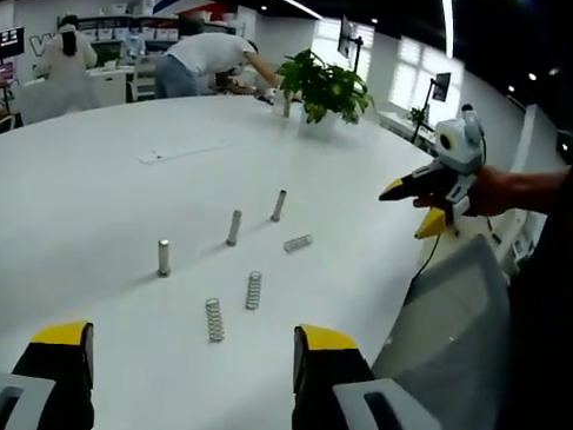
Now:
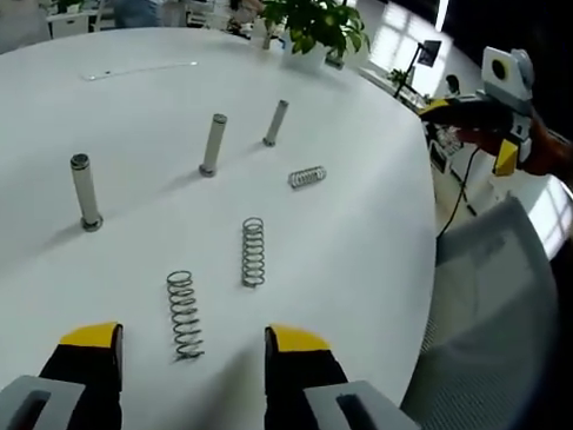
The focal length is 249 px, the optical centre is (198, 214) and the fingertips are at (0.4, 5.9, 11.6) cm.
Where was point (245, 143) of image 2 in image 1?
[259, 218]
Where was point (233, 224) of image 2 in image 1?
[243, 275]
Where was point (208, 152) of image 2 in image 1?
[231, 232]
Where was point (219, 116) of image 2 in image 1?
[237, 211]
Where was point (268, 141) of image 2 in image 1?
[274, 218]
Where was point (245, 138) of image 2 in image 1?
[260, 213]
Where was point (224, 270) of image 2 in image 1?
[236, 300]
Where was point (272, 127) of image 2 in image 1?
[276, 208]
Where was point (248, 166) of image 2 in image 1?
[259, 237]
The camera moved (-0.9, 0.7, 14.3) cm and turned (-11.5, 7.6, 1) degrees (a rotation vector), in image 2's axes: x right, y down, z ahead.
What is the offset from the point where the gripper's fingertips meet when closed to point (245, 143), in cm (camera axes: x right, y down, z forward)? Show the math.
In image 1: (259, 218)
Lens distortion: too large to triangulate
Estimated depth ~ 27.7 cm
Right of the camera ~ 5.4 cm
Down from the camera ~ -8.2 cm
From the fingertips = (right, down, depth) - fingertips = (5.4, -8.2, 27.7) - (0.4, 5.9, 11.6) = (5.0, -14.1, 16.1) cm
Between the fingers? no
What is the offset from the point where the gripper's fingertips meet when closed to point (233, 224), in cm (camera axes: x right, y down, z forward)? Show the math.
In image 1: (243, 275)
Lens distortion: too large to triangulate
Estimated depth ~ 19.3 cm
Right of the camera = (x - centre x) * depth / focal length = (233 - 198) * 19.3 / 249 = 2.7 cm
Down from the camera = (y - centre y) * depth / focal length = (224 - 214) * 19.3 / 249 = 0.8 cm
From the fingertips = (right, down, depth) - fingertips = (2.7, 0.8, 19.3) - (0.4, 5.9, 11.6) = (2.3, -5.1, 7.7) cm
Between the fingers? no
